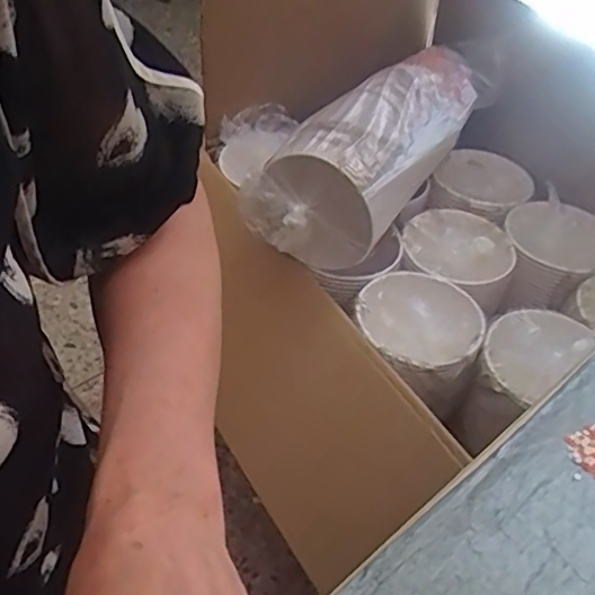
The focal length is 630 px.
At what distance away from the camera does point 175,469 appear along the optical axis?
0.261 meters

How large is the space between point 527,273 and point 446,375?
0.245 metres

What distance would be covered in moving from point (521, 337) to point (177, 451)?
640mm

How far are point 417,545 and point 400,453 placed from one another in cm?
32.4

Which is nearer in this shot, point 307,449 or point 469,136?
point 307,449

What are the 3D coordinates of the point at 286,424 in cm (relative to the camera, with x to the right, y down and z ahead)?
(-1.4, 15.8, 78.4)

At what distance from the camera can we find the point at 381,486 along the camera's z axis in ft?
2.391

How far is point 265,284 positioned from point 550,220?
0.471 m

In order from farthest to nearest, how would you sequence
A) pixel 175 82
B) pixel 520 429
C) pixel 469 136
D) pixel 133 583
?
pixel 469 136 > pixel 520 429 > pixel 175 82 > pixel 133 583

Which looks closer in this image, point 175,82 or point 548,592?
point 175,82

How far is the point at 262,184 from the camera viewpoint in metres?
0.772

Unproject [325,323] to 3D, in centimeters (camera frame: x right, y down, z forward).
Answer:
(3.3, 3.2, 76.7)

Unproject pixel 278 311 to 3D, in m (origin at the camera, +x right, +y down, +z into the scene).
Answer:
(-0.024, 0.018, 0.793)

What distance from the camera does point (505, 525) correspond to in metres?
0.422

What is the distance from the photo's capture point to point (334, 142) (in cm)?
74.8

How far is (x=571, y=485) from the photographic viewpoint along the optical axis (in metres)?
0.451

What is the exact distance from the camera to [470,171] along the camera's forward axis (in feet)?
3.347

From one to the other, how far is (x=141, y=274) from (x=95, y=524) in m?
0.134

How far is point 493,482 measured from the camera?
43.8cm

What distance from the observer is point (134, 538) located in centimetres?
23.0

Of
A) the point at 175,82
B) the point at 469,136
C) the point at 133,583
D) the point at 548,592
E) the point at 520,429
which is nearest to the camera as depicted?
the point at 133,583

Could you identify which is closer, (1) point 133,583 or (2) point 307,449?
(1) point 133,583

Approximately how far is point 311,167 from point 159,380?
0.491 metres
